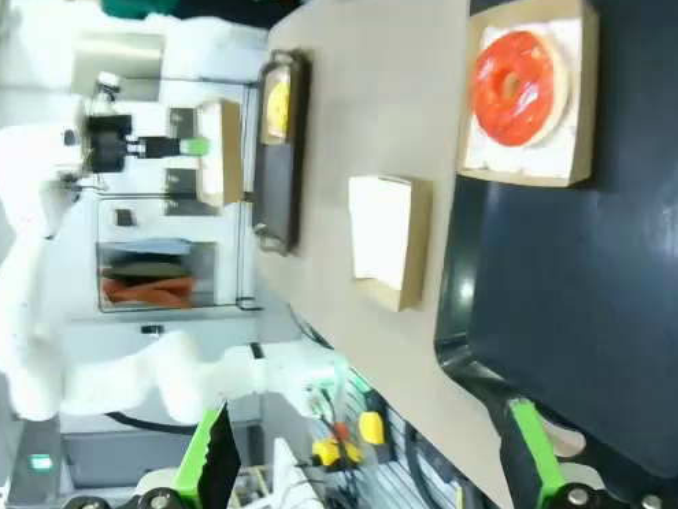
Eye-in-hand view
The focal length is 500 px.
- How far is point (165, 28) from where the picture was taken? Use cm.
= 389.9
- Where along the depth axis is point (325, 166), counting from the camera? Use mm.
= 792
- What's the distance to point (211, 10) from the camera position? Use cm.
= 262.3
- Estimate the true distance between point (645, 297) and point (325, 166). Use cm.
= 58.3
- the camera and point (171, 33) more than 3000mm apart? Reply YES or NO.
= YES
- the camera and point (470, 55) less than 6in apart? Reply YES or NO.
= NO
